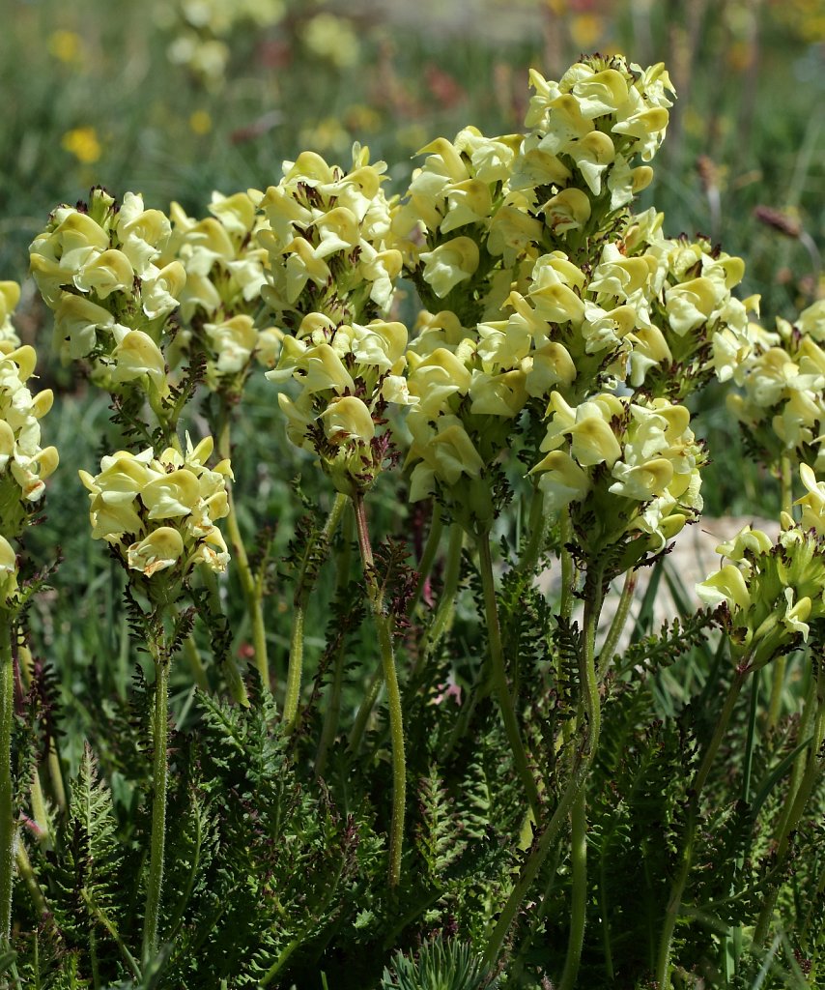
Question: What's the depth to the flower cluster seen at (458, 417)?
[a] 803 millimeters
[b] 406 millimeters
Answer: [b] 406 millimeters

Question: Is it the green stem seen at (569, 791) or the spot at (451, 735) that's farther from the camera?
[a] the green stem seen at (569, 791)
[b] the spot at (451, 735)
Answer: [b] the spot at (451, 735)

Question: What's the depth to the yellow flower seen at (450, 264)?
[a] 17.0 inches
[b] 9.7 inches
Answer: [a] 17.0 inches

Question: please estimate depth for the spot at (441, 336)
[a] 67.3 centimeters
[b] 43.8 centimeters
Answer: [b] 43.8 centimeters

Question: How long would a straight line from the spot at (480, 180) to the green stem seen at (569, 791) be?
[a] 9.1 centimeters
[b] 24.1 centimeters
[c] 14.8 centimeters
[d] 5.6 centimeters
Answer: [c] 14.8 centimeters

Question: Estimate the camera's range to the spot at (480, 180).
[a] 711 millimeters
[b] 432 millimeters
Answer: [b] 432 millimeters

